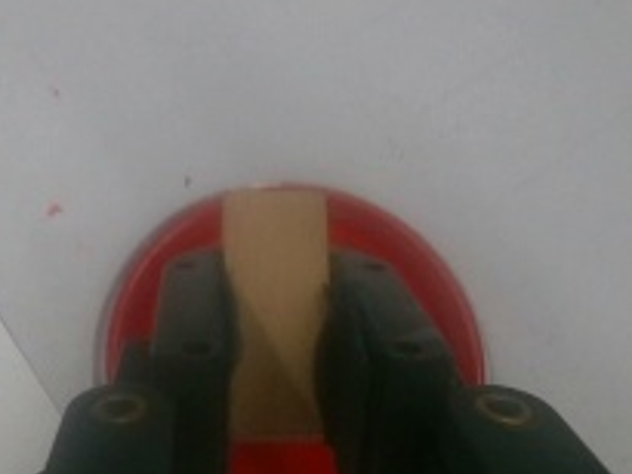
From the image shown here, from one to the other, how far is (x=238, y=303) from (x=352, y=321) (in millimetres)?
19

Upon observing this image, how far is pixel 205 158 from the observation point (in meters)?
0.166

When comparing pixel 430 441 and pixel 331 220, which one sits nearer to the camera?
pixel 430 441

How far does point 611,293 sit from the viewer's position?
0.170m

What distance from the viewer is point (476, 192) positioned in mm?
176

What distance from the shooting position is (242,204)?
9.7 centimetres

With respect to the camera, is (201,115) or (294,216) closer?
(294,216)

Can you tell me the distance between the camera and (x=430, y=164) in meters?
0.177

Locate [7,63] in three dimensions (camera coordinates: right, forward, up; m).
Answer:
(-0.080, 0.168, 0.045)

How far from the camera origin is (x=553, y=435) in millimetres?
70

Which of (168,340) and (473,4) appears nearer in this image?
(168,340)

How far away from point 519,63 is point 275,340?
13.4 cm

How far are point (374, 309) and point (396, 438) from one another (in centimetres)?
1.6

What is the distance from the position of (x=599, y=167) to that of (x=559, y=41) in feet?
0.133

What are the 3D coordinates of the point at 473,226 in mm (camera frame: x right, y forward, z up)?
(37, 171, 2)

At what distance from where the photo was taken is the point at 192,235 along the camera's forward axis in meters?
0.140

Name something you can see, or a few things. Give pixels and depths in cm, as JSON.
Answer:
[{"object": "small wooden stamp", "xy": [275, 300], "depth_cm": 9.5}]

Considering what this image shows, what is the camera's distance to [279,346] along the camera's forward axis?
0.094 m
